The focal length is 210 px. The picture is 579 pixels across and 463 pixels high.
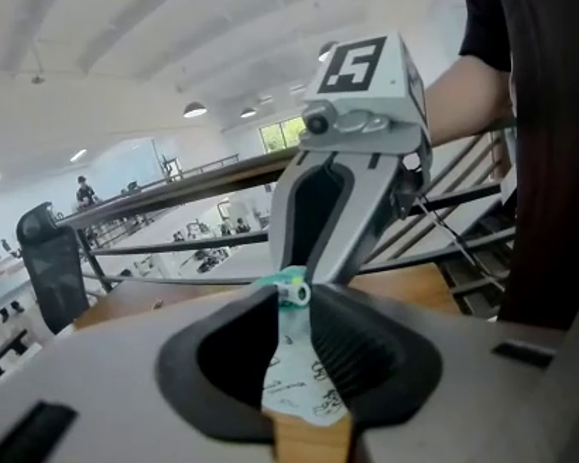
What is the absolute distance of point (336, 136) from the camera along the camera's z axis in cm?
15.0

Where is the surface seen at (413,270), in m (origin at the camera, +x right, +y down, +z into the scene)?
(0.246, 0.087, 0.401)

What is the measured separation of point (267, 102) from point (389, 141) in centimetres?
651.2

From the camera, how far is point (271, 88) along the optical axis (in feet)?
16.583

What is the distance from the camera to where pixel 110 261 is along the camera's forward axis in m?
3.730

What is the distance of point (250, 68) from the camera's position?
424.1cm

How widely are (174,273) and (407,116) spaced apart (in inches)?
225.38

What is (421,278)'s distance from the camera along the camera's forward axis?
0.376 metres

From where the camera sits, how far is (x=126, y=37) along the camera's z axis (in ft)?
6.622

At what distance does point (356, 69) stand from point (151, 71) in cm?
548.8

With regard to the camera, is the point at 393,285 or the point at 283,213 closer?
the point at 283,213

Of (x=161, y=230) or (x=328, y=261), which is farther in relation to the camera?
(x=161, y=230)

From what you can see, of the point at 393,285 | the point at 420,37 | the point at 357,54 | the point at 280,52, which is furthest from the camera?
the point at 280,52

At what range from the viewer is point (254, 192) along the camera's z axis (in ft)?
23.106

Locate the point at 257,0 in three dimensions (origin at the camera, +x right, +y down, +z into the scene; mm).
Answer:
(-573, -3836, 2223)

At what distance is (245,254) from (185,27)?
404.7 cm

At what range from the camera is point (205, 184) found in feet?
1.937

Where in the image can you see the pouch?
(301, 367)
